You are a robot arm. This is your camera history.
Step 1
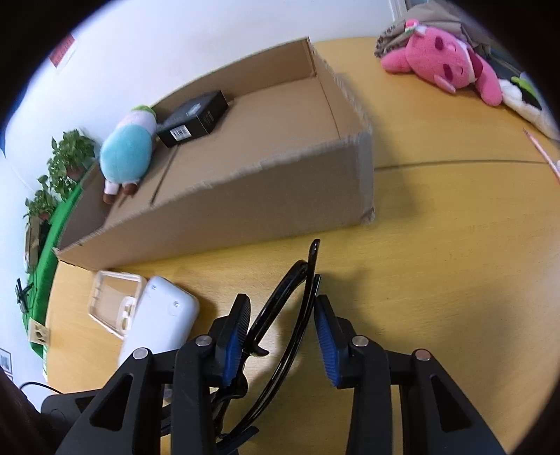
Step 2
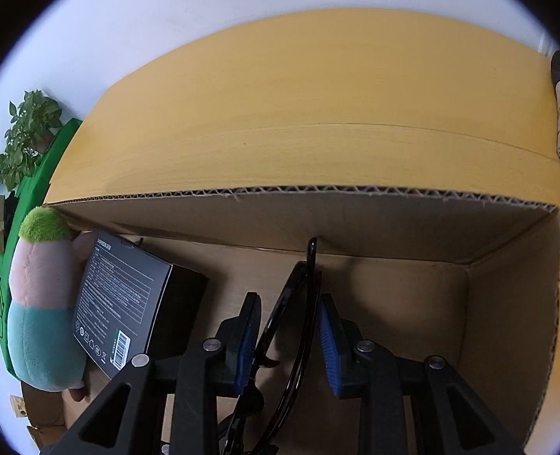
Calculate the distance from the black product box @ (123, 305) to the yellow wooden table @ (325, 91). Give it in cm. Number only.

26

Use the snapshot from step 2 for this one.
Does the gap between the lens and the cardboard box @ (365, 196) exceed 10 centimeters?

No.

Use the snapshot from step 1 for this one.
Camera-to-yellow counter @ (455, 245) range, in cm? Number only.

12

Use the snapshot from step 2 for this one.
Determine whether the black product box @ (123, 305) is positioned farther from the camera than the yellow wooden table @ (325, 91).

No.

